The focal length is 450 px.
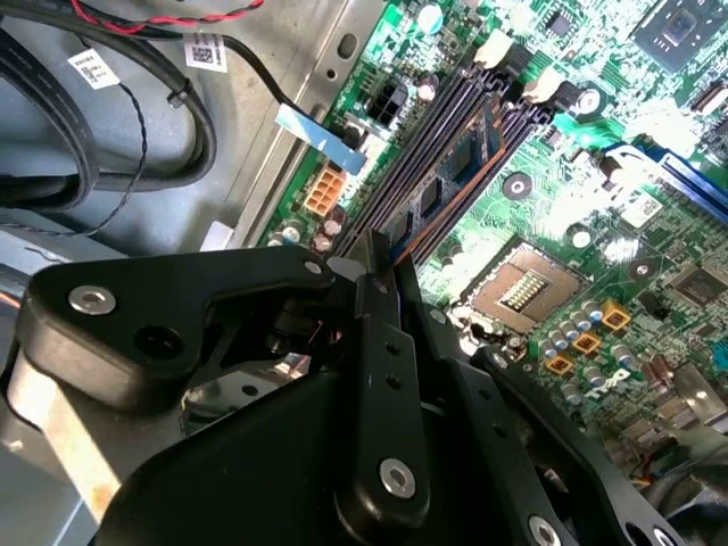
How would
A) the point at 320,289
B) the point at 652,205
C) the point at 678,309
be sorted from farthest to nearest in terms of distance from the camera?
the point at 678,309
the point at 652,205
the point at 320,289

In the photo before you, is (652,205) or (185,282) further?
(652,205)

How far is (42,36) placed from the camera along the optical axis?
6.66 inches

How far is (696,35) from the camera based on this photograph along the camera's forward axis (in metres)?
0.152

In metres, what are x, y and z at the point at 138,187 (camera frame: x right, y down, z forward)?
(-0.098, -0.037, 0.194)

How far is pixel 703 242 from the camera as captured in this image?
19.6cm

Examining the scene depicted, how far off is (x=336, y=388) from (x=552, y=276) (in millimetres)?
156

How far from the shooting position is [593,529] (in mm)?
82

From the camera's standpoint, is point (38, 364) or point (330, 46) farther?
point (330, 46)

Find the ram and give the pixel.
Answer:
[455, 166]

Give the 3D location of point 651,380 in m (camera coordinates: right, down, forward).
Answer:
(0.149, 0.056, 0.231)

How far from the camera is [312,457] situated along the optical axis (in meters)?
0.068

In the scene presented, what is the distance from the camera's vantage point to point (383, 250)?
146 mm

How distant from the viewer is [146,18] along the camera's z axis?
0.526ft

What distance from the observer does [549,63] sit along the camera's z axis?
15.9 centimetres

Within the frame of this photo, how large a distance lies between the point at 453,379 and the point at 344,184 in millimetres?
102

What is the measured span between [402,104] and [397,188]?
1.36 inches

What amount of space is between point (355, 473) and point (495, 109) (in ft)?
0.444
